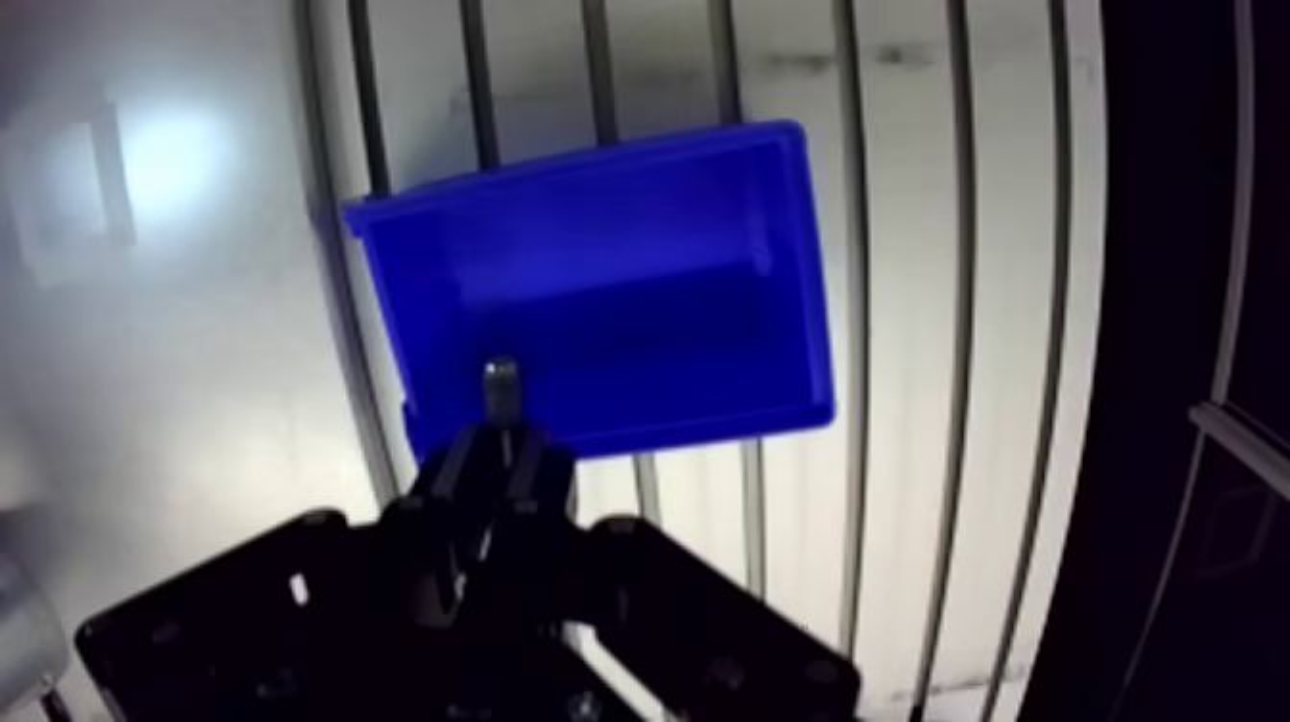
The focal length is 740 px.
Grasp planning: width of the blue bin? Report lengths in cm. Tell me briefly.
The blue bin is roughly 10.4 cm across.
